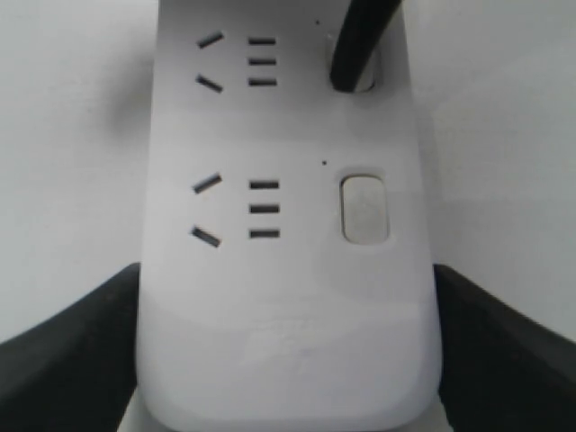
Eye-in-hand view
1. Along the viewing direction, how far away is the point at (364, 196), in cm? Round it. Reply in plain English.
Looks like 11 centimetres.
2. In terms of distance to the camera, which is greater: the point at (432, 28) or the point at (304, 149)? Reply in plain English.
Looks like the point at (432, 28).
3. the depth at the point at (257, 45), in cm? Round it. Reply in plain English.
The camera is 12 centimetres from the point at (257, 45).
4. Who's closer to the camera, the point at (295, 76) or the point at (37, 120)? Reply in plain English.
The point at (295, 76) is in front.
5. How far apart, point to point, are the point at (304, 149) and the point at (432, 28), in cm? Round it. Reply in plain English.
About 9 centimetres.
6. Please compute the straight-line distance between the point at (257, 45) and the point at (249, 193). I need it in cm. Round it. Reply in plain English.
Somewhere around 4 centimetres.
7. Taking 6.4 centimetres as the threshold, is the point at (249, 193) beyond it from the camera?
yes
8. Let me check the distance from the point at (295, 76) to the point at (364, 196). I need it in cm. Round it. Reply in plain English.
~4 centimetres
